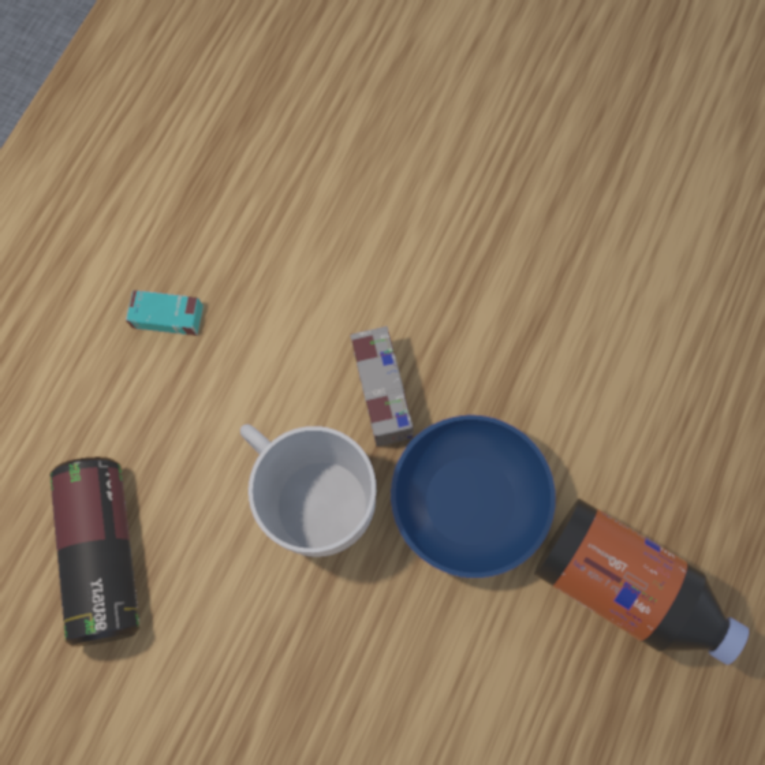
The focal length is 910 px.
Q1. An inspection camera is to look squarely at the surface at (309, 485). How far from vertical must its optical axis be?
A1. 0 deg

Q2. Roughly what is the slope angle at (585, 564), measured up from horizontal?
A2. 23 deg

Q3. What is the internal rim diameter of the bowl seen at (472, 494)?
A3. 0.116 m

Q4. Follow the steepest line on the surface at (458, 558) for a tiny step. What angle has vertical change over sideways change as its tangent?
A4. 40 deg

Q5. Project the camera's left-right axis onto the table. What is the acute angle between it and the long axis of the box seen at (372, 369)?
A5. 77 deg

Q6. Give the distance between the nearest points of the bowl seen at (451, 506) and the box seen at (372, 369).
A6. 0.006 m

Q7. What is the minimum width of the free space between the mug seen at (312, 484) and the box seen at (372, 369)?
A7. 0.020 m

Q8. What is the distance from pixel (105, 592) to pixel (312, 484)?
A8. 0.173 m

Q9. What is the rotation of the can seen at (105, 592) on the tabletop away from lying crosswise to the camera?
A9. 79 deg

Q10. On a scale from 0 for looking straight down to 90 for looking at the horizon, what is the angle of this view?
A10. 17 deg

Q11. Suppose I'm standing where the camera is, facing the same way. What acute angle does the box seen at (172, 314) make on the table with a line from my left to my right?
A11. 8 deg

